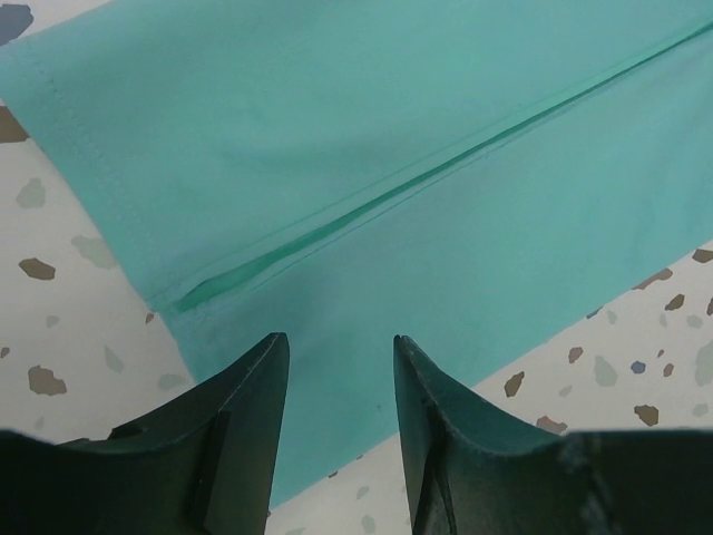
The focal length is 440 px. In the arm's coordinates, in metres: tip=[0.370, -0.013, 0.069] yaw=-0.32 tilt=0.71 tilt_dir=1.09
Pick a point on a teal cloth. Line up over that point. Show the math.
Teal cloth: pixel (449, 173)
Spot straight below the gripper: (328, 305)
Gap right in the image ~ 0.059 m
Gap up in the image ~ 0.063 m
Image right, in the arm's axes = (cos(yaw), sin(yaw)) = (cos(-0.32), sin(-0.32)) = (0.949, -0.315)
Image up, in the arm's axes = (-sin(yaw), cos(yaw)) = (0.315, 0.949)
Move = gap right * image right + gap up * image up = 0.059 * (0.949, -0.315) + 0.063 * (0.315, 0.949) = (0.076, 0.041) m
Target = tip + move = (0.370, -0.013) + (0.076, 0.041) = (0.446, 0.028) m
Length of the move = sqrt(0.076**2 + 0.041**2) = 0.086 m
Lined up to begin with (within 0.02 m)? 0.086 >= 0.02, so no
